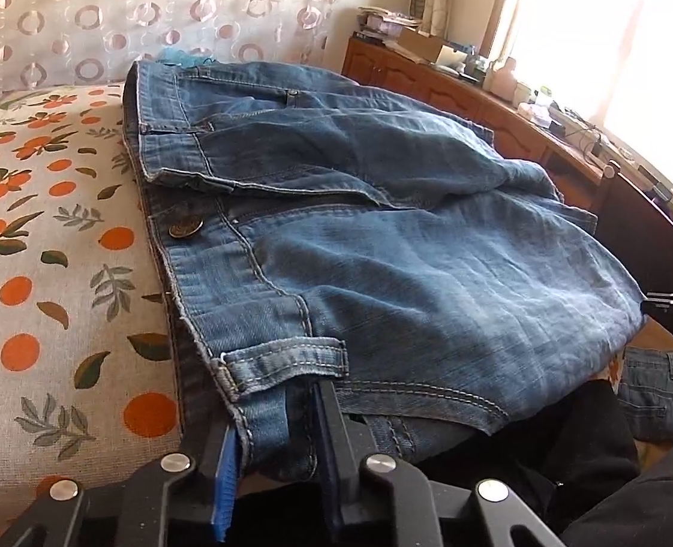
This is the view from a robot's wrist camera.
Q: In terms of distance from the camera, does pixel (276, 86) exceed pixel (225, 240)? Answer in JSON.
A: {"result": true}
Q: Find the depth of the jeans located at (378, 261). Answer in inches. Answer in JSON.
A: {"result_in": 7}
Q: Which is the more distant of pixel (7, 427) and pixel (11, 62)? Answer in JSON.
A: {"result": "pixel (11, 62)"}
